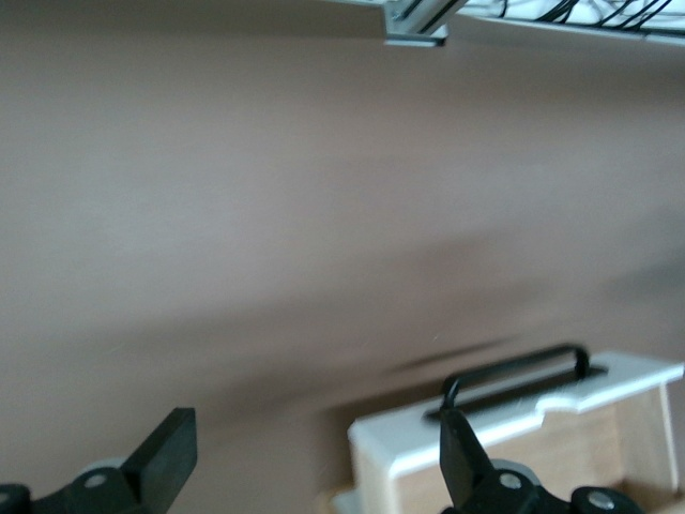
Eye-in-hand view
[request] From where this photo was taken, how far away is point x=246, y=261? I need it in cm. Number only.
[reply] 43.8
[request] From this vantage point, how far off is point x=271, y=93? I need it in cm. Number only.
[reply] 44.2
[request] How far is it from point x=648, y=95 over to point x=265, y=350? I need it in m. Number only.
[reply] 0.695
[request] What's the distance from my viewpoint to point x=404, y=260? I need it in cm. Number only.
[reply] 50.3
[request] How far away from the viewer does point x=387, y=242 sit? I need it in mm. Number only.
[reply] 495
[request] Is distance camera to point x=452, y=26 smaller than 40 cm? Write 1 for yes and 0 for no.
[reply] 0
